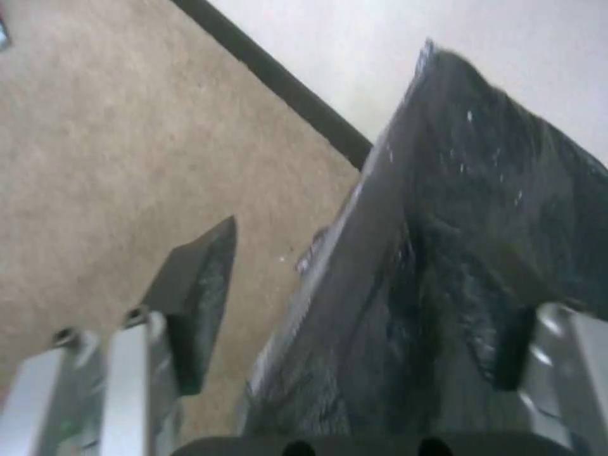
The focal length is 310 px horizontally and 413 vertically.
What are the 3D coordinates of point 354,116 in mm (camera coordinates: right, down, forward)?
(91, -157, 568)

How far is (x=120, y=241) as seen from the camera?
459 millimetres

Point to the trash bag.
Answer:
(456, 208)

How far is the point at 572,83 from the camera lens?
354 mm

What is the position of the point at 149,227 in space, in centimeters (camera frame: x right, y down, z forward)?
(-24.4, -0.2, 47.7)

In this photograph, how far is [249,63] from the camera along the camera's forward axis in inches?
25.48

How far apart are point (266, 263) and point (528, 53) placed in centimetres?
40.8

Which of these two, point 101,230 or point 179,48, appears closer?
point 101,230

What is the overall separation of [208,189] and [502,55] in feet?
1.49

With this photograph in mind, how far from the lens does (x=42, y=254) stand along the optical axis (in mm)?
430

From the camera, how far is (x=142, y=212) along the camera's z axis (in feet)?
1.59

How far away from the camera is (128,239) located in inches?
18.20

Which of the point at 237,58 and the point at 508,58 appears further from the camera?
the point at 237,58

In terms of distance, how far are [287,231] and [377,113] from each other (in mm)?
221

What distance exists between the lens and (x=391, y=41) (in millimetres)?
456

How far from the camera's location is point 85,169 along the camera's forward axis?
49.3cm

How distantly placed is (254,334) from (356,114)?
0.34m
